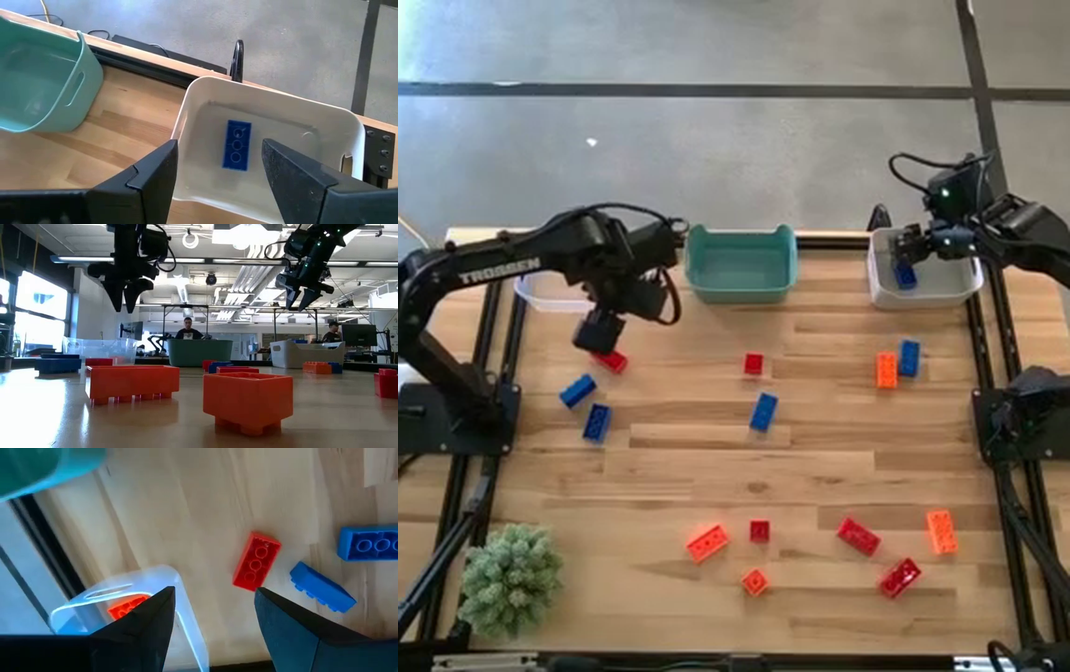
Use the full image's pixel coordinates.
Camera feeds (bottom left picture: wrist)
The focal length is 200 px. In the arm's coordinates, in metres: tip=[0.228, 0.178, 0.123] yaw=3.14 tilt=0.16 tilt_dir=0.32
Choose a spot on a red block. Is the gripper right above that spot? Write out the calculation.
Red block: at (256, 561)
Going straight down, the gripper lands at: (227, 533)
Offset right in the image: about 0.033 m
Offset up in the image: about -0.026 m
Image right, in the arm's axes = (cos(yaw), sin(yaw)) = (cos(3.14), sin(3.14)) = (-1.000, 0.002)
Image up, in the arm's axes = (-sin(yaw), cos(yaw)) = (-0.002, -1.000)
Move = offset right * image right + offset up * image up = 0.033 * (-1.000, 0.002) + (-0.026) * (-0.002, -1.000) = (-0.033, 0.026) m
New position = tip + move = (0.228, 0.178) + (-0.033, 0.026) = (0.195, 0.204) m
Length of the move = sqrt((-0.033)^2 + 0.026^2) = 0.042 m
Lined up (within 0.02 m)? 0.042 >= 0.02, so no
